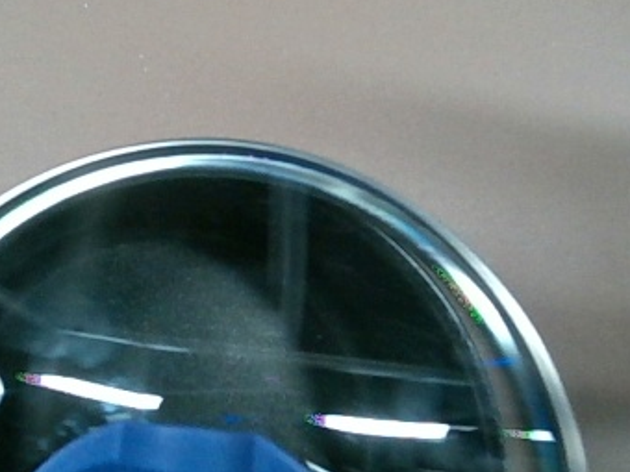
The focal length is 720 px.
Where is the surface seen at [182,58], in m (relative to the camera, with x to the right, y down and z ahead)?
(-0.050, -0.067, 0.266)

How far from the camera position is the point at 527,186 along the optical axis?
28.9cm

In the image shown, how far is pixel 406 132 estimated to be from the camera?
0.924 ft

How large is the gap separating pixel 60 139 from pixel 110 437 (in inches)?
6.40

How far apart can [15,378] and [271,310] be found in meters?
0.073

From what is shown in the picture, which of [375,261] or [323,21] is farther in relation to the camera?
[323,21]

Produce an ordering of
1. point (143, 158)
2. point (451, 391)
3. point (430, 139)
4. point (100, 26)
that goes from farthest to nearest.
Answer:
point (430, 139) → point (100, 26) → point (451, 391) → point (143, 158)

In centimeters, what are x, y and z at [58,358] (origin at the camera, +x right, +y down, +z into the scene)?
(-7.0, 3.3, 18.9)

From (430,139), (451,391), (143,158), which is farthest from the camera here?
(430,139)

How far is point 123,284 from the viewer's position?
202mm

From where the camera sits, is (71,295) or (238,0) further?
(238,0)

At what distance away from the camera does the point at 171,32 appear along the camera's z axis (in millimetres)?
266

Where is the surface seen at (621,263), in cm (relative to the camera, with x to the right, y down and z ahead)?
(11.8, 1.1, 29.4)

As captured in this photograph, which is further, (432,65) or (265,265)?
(432,65)

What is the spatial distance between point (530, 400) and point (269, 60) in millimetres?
154

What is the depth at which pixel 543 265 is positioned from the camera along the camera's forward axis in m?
0.287

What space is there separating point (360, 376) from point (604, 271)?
0.439 feet

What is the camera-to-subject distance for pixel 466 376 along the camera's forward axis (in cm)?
19.9

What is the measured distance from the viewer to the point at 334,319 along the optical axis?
0.207 metres

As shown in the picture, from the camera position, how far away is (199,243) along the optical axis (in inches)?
8.09

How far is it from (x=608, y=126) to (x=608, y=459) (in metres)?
0.129

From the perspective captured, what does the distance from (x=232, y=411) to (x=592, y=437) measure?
5.94 inches

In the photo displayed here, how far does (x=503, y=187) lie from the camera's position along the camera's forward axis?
287 millimetres
